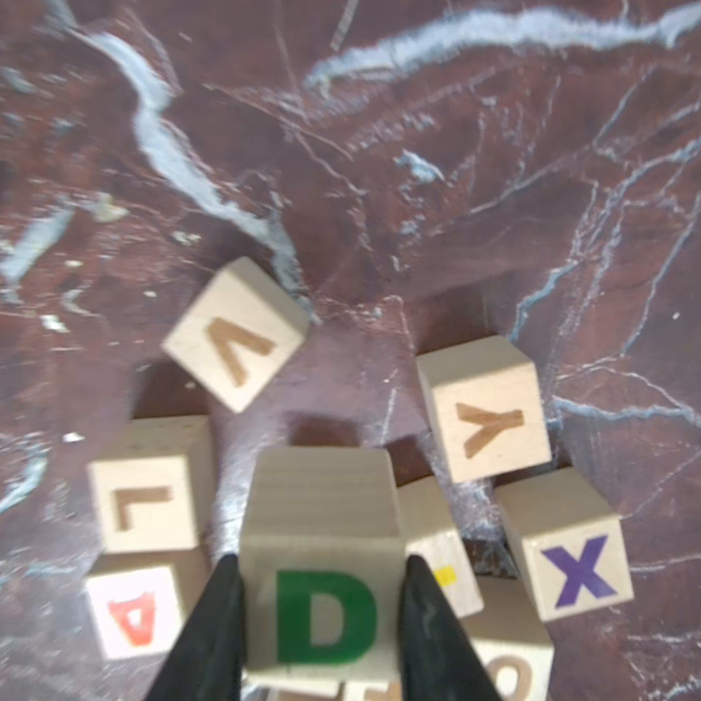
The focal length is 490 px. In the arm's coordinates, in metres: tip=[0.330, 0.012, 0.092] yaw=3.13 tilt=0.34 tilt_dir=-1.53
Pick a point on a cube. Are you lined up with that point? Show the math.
Cube: at (237, 334)
Where the gripper would land: (323, 578)
Offset right in the picture ≈ -0.026 m
Offset up in the picture ≈ 0.036 m
Picture right, in the arm's axes = (cos(yaw), sin(yaw)) = (cos(3.13), sin(3.13)) = (-1.000, 0.012)
Picture up, in the arm's axes = (-sin(yaw), cos(yaw)) = (-0.012, -1.000)
Move = offset right × picture right + offset up × picture up = -0.026 × (-1.000, 0.012) + 0.036 × (-0.012, -1.000) = (0.026, -0.036) m
Goal = tip + move = (0.330, 0.012) + (0.026, -0.036) = (0.356, -0.024) m
Distance to move = √(0.026² + (-0.036)²) = 0.044 m
Lined up (within 0.02 m)? 0.044 ≥ 0.02, so no
